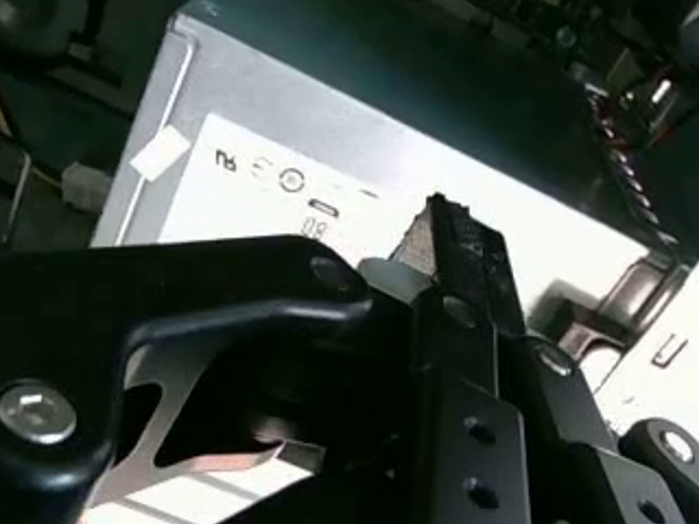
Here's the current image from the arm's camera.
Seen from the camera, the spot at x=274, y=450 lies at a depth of 0.113m.
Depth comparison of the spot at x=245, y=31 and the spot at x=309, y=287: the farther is the spot at x=245, y=31.
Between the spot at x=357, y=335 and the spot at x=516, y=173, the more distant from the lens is the spot at x=516, y=173.
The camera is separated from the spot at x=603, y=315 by 0.229m.
